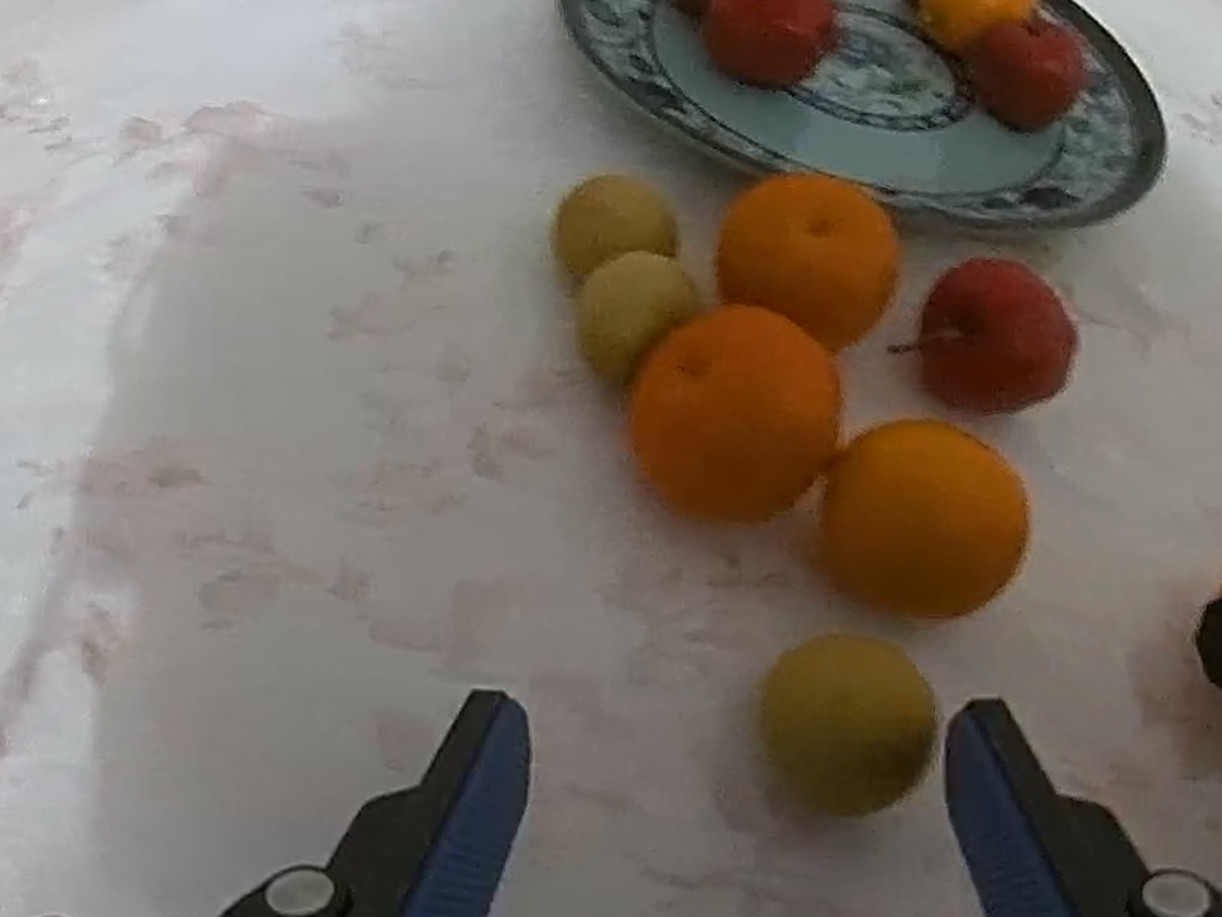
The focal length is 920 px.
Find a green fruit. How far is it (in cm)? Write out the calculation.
Position in the image: (849, 725)
Endpoints: (845, 633), (845, 818)
Span in pixels = 818 - 633 = 185 px
Actual span ≈ 2.7 cm
Distance = focal length × actual span / span in pixels = 920 × 2.7 / 185 = 13.4 cm
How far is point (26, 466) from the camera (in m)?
0.139
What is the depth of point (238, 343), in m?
0.163
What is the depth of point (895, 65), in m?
0.247
